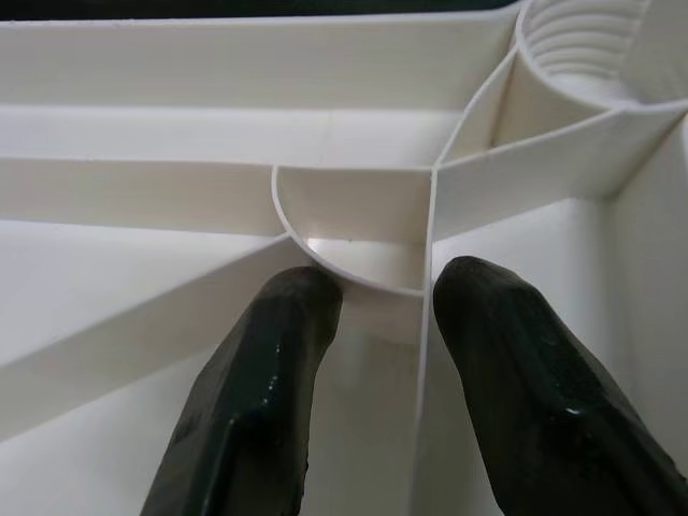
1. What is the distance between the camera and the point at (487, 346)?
roughly 70 millimetres
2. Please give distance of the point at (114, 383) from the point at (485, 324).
roughly 105 millimetres
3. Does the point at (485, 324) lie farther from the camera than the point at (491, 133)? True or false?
false
